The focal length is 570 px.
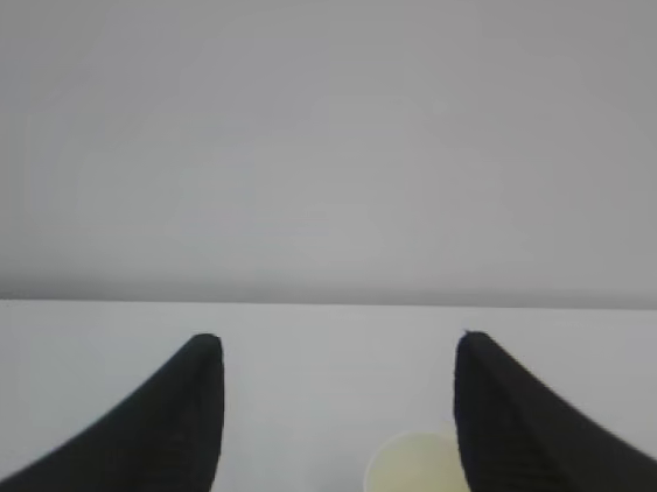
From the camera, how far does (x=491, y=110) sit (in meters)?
0.47

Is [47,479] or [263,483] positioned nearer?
[47,479]

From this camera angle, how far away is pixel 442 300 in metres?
0.60

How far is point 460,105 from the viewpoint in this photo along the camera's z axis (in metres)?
0.47

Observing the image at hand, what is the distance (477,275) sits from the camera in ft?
1.93

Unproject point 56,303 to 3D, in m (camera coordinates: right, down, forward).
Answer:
(-0.240, 0.051, 0.513)

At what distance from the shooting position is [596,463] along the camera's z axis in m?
0.07

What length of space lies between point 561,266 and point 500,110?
0.656 feet

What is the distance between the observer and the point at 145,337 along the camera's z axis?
1.611ft

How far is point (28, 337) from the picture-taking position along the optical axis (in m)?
0.48

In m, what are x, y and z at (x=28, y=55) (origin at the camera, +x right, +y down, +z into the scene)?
(-0.220, -0.140, 0.421)

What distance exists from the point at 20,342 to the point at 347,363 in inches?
10.49

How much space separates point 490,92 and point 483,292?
0.22 metres

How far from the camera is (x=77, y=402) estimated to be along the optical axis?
1.412 ft

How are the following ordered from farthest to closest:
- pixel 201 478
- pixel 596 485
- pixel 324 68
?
pixel 324 68 → pixel 201 478 → pixel 596 485

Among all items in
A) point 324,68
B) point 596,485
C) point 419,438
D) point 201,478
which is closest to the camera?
point 596,485

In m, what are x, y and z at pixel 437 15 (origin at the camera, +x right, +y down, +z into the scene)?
(0.080, -0.170, 0.419)

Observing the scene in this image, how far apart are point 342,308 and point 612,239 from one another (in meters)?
0.28

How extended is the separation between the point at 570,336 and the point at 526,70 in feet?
0.84

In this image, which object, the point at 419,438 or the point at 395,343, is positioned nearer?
the point at 419,438

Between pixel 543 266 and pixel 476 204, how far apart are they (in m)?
0.11

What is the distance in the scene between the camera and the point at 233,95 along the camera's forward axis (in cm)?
44.9

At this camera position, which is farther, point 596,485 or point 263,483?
point 263,483
